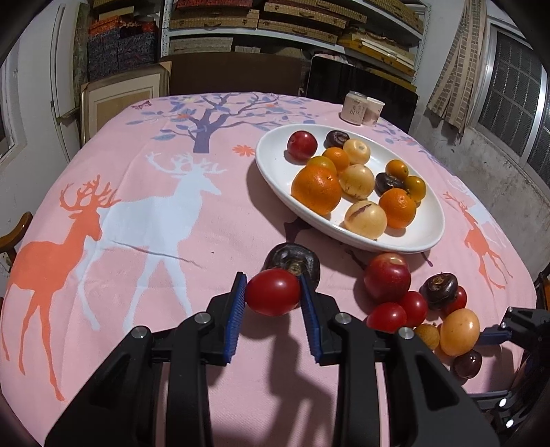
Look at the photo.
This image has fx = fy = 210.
please estimate depth for the dark fruit @ (x=440, y=289)
No need to be exact.
14 cm
The dark red apple @ (x=302, y=143) — how wide is it in reality? No need to be exact.
4 cm
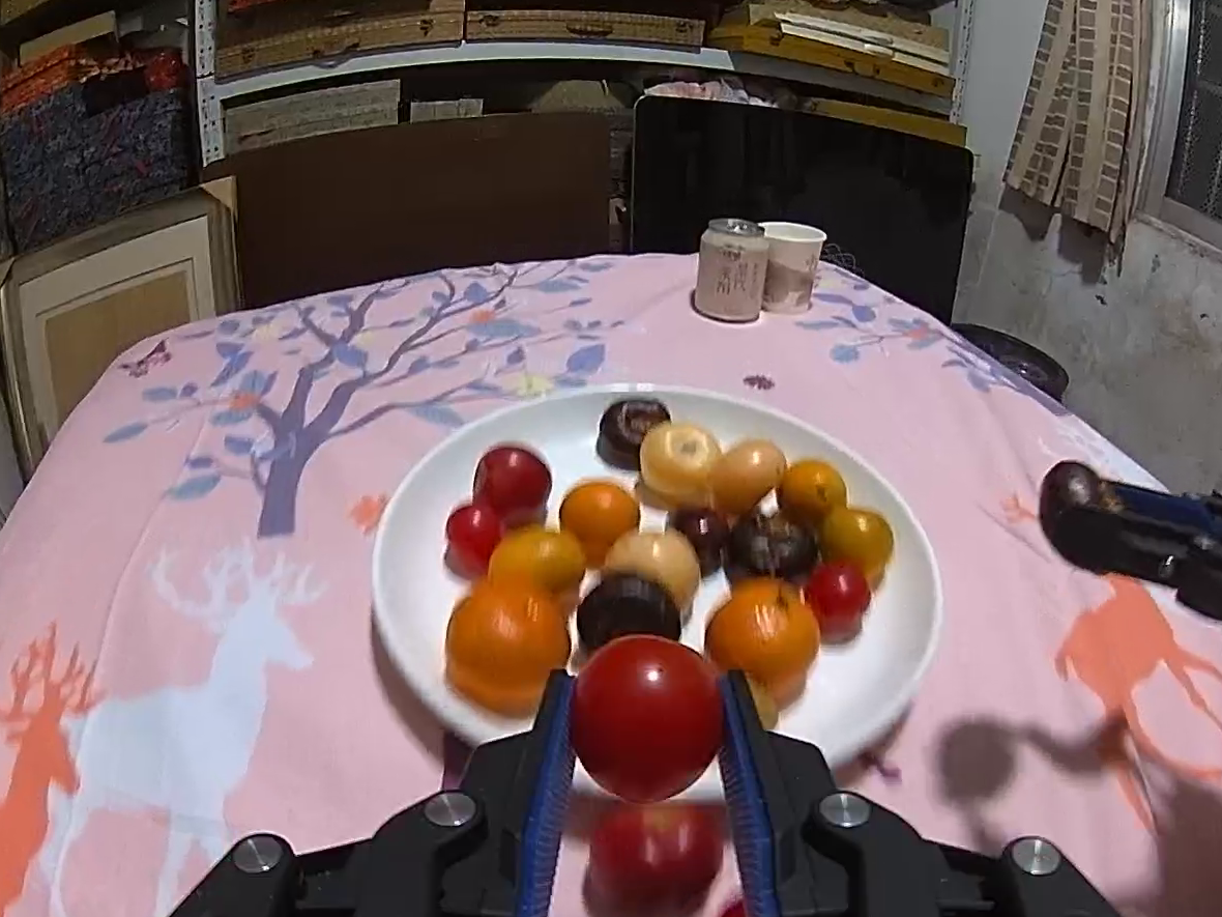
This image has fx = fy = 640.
please estimate depth for the paper cup @ (x=794, y=246)
No need to be exact.
55 cm
The red tomato @ (x=644, y=699) — how wide is it in reality? No need to be exact.
3 cm
